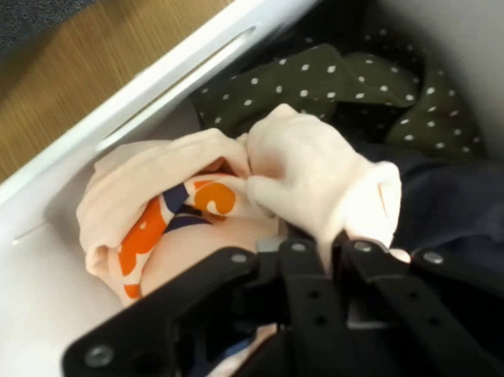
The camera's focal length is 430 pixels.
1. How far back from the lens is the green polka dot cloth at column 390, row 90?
~0.242 metres.
